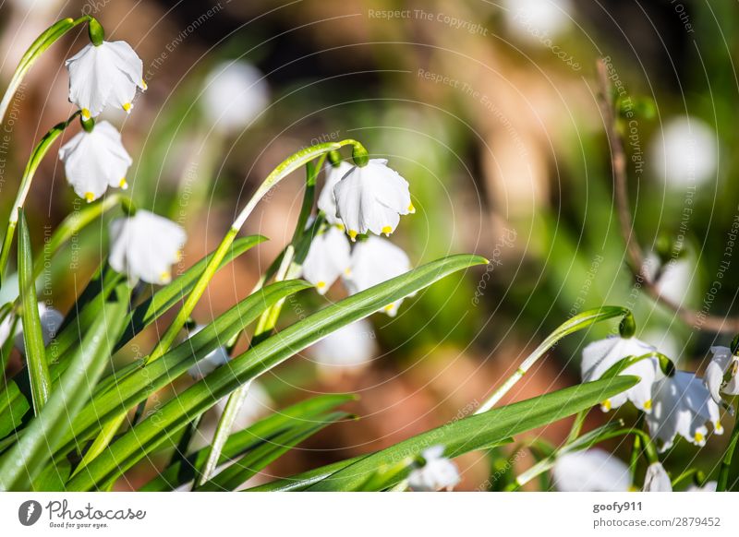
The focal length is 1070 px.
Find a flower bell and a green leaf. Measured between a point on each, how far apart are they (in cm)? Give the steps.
Flower bell: at (103, 75), depth ~ 29.6 cm
Green leaf: at (260, 365), depth ~ 30.9 cm
Difference in the image plane ~ 9.2 cm
Depth difference = 30.9 - 29.6 = 1.3 cm
Straight-line distance = sqrt(difference in the image plane**2 + depth difference**2) = sqrt(9.2**2 + 1.3**2) = 9.3 cm
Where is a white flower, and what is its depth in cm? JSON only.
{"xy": [372, 198], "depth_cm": 30.0}
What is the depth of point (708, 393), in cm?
33.4
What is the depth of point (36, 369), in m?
0.31
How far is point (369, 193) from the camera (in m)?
0.30
